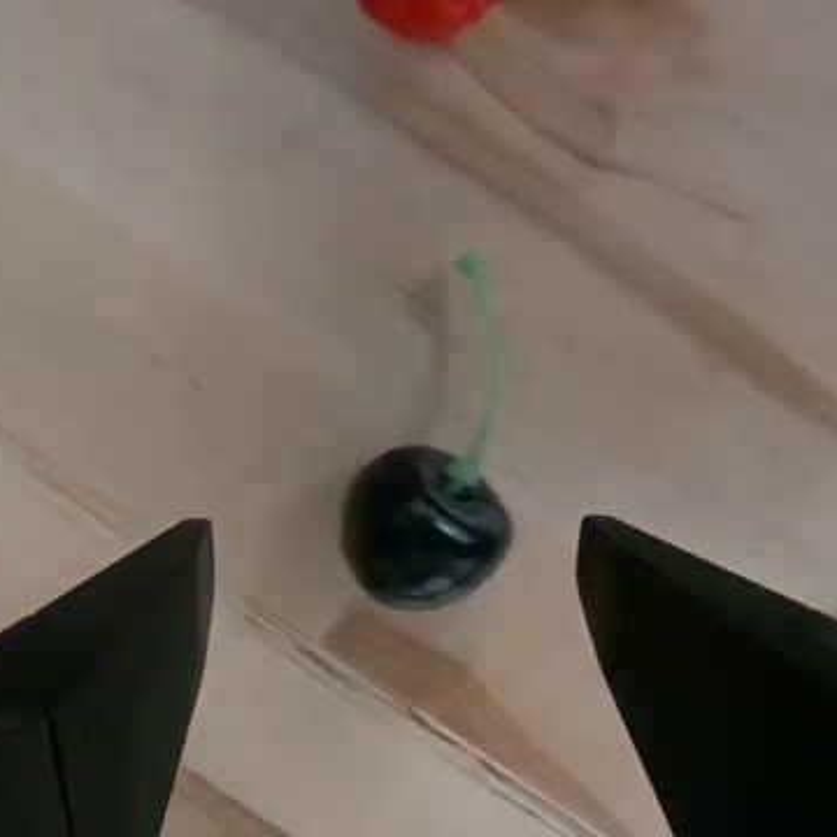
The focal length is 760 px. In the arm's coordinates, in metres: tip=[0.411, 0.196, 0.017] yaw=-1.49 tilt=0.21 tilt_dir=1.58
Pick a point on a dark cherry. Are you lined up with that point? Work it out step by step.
Dark cherry: at (428, 524)
Where the gripper would land: (410, 534)
Gap right in the picture ≈ 0.003 m
Gap up in the picture ≈ 0.001 m
Picture right, in the arm's axes = (cos(yaw), sin(yaw)) = (cos(-1.49), sin(-1.49)) = (0.081, -0.997)
Picture up, in the arm's axes = (-sin(yaw), cos(yaw)) = (0.997, 0.081)
Move = gap right × picture right + gap up × picture up = 0.003 × (0.081, -0.997) + 0.001 × (0.997, 0.081) = (0.001, -0.003) m
New position = tip + move = (0.411, 0.196) + (0.001, -0.003) = (0.412, 0.193) m
Length of the move = √(0.001² + (-0.003)²) = 0.003 m
Lined up (within 0.02 m)? 0.003 < 0.02, so yes
